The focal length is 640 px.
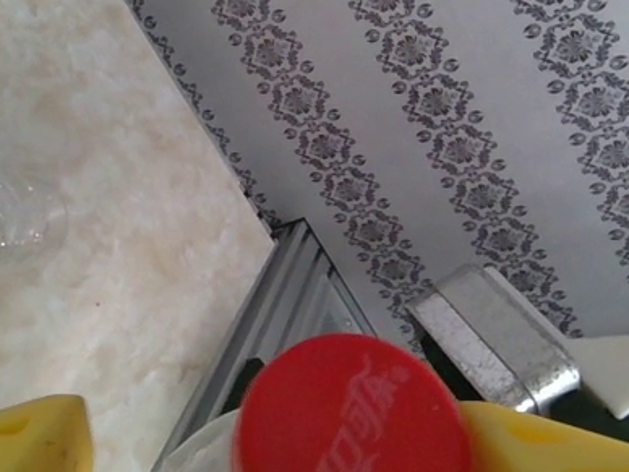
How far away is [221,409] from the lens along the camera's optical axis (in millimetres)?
524

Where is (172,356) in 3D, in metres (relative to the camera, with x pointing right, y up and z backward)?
(-0.115, -0.097, -0.514)

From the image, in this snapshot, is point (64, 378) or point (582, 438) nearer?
point (582, 438)

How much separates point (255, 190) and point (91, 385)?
366 millimetres

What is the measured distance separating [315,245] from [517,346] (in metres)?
0.607

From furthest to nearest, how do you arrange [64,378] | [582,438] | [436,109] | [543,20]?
1. [436,109]
2. [543,20]
3. [64,378]
4. [582,438]

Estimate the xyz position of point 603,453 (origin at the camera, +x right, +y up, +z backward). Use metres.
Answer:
(0.033, -0.025, -0.078)

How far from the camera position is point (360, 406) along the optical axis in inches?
3.27

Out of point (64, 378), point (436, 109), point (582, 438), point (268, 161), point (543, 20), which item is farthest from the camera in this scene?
point (268, 161)

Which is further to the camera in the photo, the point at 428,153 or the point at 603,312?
the point at 603,312

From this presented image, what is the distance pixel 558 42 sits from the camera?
0.582m

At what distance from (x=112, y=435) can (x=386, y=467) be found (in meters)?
0.408

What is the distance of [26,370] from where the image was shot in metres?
0.396

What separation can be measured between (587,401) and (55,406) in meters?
0.130

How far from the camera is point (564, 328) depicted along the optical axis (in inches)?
30.05

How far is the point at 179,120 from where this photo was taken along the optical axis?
606 mm

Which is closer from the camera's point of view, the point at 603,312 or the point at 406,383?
the point at 406,383

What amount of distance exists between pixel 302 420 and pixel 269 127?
64.1cm

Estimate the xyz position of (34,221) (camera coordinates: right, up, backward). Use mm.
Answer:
(-195, 10, -430)

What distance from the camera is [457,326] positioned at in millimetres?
173

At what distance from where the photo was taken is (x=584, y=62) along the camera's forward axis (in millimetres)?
586

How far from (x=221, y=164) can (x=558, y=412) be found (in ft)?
1.717

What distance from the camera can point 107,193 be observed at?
0.498 m
